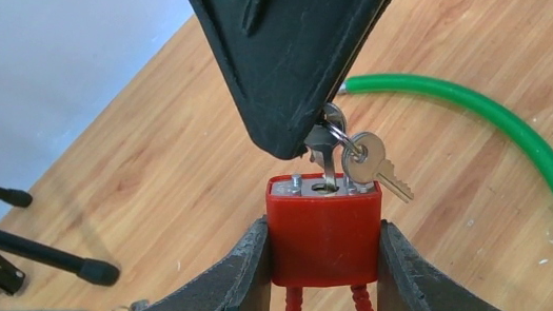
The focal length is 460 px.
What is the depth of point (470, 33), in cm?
30.8
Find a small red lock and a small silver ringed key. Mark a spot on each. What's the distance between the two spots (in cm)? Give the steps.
Small red lock: pixel (322, 222), depth ≈ 13.0 cm
Small silver ringed key: pixel (369, 167), depth ≈ 13.4 cm
Difference across the image ≈ 2.1 cm
Depth difference = 13.4 − 13.0 = 0.4 cm
Total distance = √(difference across the image² + depth difference²) = √(2.1² + 0.4²) = 2.1 cm
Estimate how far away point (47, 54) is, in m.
0.50
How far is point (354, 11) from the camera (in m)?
0.09
